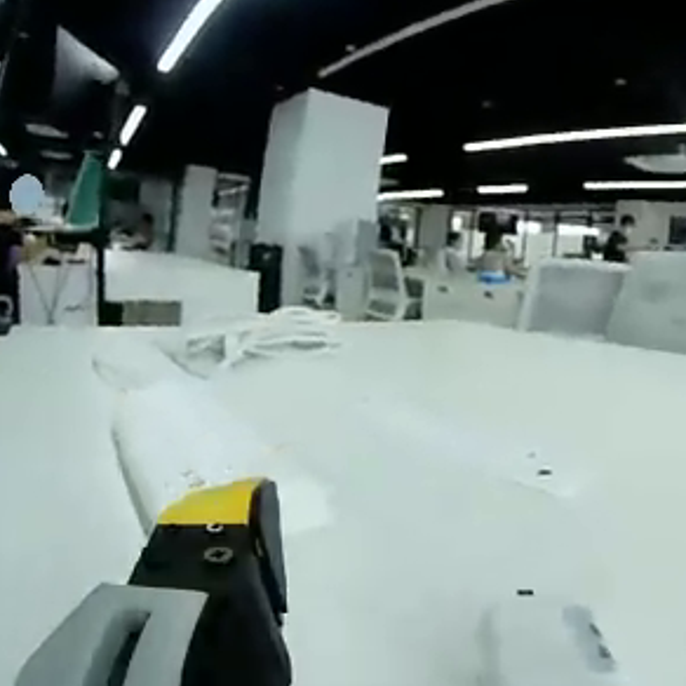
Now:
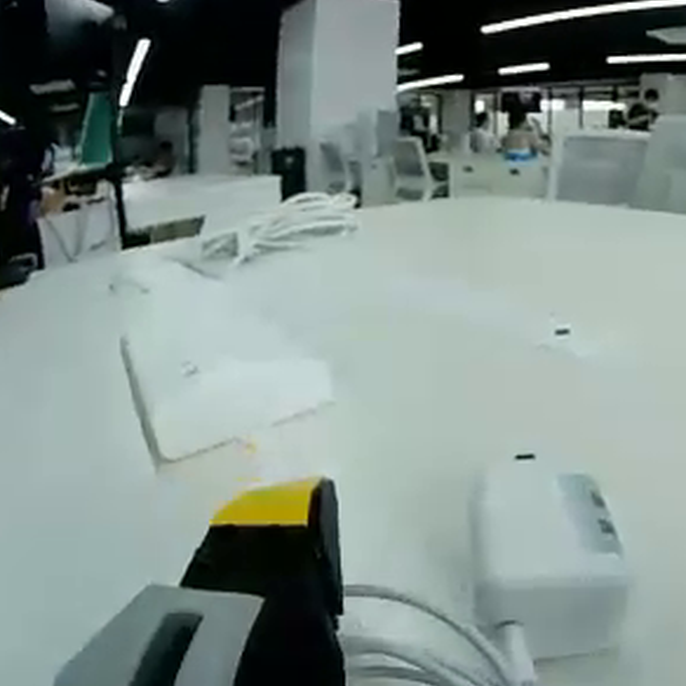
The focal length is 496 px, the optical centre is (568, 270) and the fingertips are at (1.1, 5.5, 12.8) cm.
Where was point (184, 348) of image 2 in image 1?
[172, 447]
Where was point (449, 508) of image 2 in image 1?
[452, 630]
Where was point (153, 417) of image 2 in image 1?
[149, 514]
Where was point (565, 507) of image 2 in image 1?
[567, 637]
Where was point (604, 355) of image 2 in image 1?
[585, 497]
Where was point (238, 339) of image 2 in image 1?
[228, 447]
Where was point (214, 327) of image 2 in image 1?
[203, 430]
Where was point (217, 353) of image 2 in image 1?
[207, 458]
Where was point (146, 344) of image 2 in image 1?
[132, 435]
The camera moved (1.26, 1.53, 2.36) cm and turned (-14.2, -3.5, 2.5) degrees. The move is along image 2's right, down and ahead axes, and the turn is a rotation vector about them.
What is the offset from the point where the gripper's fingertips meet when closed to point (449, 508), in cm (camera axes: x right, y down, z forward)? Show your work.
Same point in image 1: (452, 630)
Lens distortion: too large to triangulate
Depth by eye ≈ 16.1 cm
Right of the camera ≈ -4.3 cm
Down from the camera ≈ 8.6 cm
From the fingertips = (right, down, depth) - fingertips = (-4.3, 8.6, 16.1) - (1.1, 5.5, 12.8) = (-5.4, 3.1, 3.3) cm
Is that point where the fingertips would close? no
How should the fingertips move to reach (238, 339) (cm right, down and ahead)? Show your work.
Same point in image 1: (228, 447)
Lens distortion: too large to triangulate
Depth by eye ≈ 21.4 cm
Right of the camera ≈ -17.1 cm
Down from the camera ≈ 3.6 cm
From the fingertips = (right, down, depth) - fingertips = (-17.1, 3.6, 21.4) - (1.1, 5.5, 12.8) = (-18.2, -1.9, 8.6) cm
Is that point where the fingertips would close? no
